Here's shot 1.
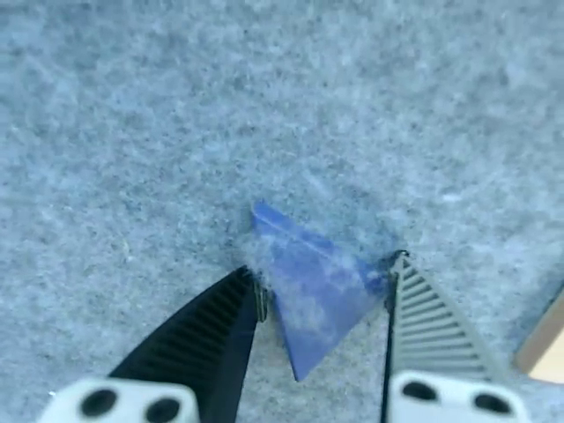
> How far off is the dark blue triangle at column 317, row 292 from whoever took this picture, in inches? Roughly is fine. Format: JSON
{"value_in": 4}
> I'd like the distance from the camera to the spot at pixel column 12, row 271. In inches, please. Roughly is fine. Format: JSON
{"value_in": 5}
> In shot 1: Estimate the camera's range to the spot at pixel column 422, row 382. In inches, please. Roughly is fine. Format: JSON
{"value_in": 3}
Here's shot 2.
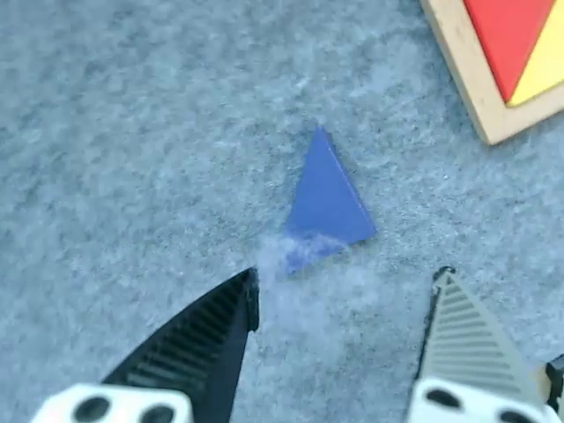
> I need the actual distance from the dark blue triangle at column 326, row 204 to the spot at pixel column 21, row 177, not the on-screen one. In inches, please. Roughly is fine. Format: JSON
{"value_in": 5}
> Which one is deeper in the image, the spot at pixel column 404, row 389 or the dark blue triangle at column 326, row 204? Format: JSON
{"value": "spot at pixel column 404, row 389"}
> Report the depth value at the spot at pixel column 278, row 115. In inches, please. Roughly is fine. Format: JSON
{"value_in": 6}
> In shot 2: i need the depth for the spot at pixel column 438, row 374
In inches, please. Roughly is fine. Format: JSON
{"value_in": 3}
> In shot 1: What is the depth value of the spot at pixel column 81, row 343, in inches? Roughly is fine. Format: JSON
{"value_in": 5}
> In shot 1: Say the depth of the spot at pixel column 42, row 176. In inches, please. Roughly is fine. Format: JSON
{"value_in": 4}
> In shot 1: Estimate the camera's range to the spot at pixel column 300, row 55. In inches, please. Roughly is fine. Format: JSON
{"value_in": 4}
